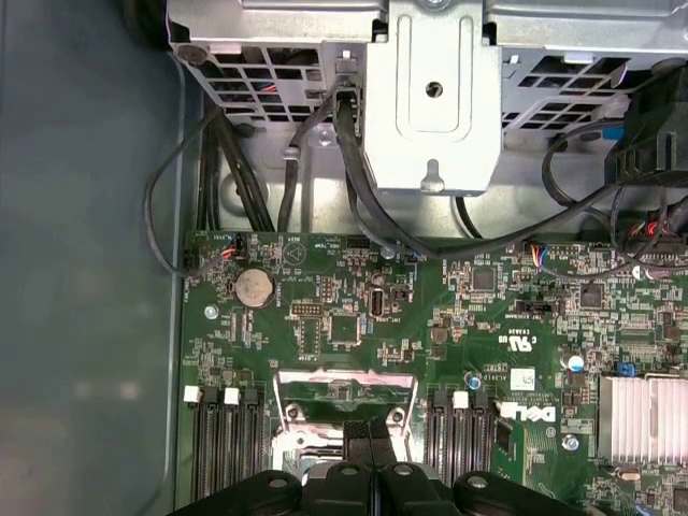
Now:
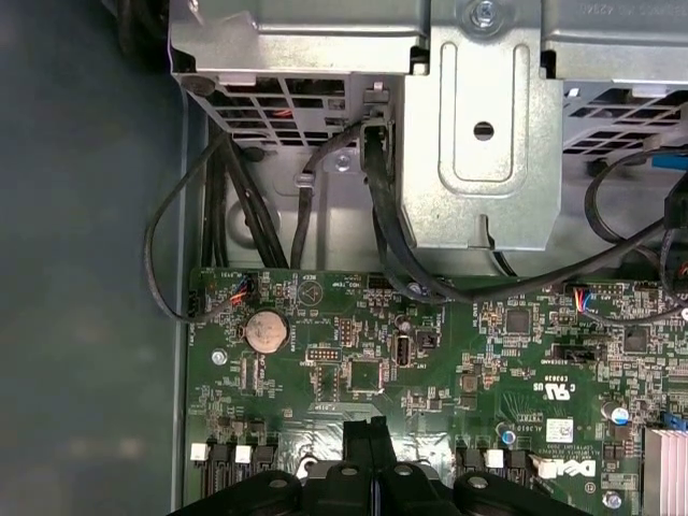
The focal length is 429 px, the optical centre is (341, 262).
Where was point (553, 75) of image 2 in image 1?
[494, 43]
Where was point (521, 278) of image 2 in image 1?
[486, 239]
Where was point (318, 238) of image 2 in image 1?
[303, 206]
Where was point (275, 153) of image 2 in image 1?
[264, 129]
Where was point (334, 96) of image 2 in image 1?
[311, 66]
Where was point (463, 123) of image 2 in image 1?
[417, 83]
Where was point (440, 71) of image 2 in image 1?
[397, 39]
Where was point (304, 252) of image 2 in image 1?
[290, 218]
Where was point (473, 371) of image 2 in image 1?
[443, 324]
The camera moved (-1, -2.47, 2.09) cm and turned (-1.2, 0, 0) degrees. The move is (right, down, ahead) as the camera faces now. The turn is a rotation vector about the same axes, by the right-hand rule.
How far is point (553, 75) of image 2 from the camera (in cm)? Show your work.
In image 1: (494, 43)
Lens distortion: small
Corrected for the turn = (494, 43) rotated by (1.2, 0, 0) degrees = (496, 32)
Shift in x = 496 - 553 = -57 px
Pixels from centre = 496 - 341 = 155 px
Depth = (focal length × move right - pixels from centre × move ahead) / shift = (429 × (-1) - 155 × 2.09) / (-57) = (-429 - 323.95) / (-57) = -752.95 / (-57) = 13.2 cm
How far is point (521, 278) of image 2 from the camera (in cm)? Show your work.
In image 1: (486, 239)
Lens distortion: small
Corrected for the turn = (486, 239) rotated by (1.2, 0, 0) degrees = (486, 230)
Shift in y = 230 - 278 = -48 px
Pixels from centre = 230 - 262 = -32 px
Depth = (focal length × move down - pixels from centre × move ahead) / shift = (429 × (-2.47) - (-32) × 2.09) / (-48) = (-1059.63 - (-66.88)) / (-48) = -992.75 / (-48) = 20.7 cm
